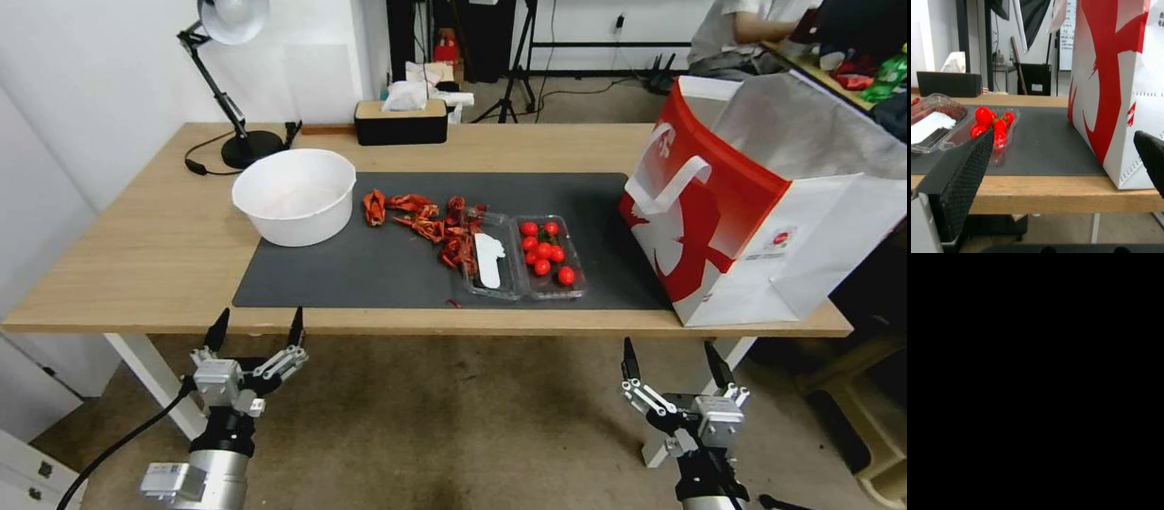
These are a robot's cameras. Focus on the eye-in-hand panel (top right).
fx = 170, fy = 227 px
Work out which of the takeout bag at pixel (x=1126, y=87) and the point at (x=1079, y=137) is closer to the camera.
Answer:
the takeout bag at pixel (x=1126, y=87)
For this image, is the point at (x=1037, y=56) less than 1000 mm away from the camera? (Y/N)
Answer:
N
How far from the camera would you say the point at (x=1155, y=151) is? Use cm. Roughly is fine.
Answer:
9 cm
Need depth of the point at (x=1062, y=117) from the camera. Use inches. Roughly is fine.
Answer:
19 in
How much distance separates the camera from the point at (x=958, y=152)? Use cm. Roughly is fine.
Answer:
9 cm
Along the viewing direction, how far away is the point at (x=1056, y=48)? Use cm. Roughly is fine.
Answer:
252 cm
